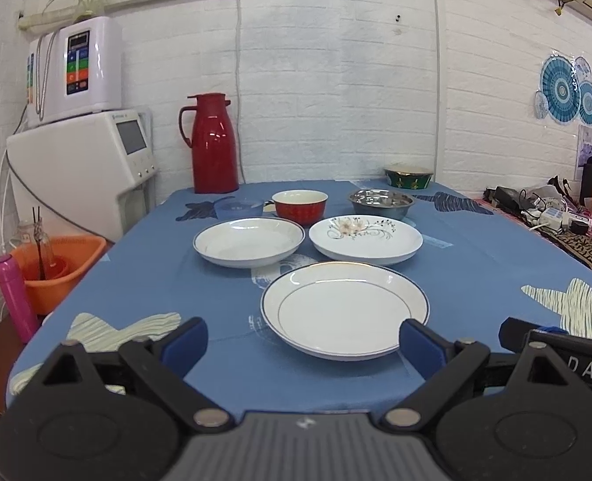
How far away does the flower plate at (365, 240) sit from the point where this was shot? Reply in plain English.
Estimated at 558 mm.
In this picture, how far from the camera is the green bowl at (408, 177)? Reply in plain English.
It's 933 mm away.
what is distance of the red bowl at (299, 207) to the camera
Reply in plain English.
600 mm.
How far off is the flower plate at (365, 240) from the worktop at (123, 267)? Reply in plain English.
Close to 413 mm.
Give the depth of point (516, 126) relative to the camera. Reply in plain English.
Depth: 1049 mm.
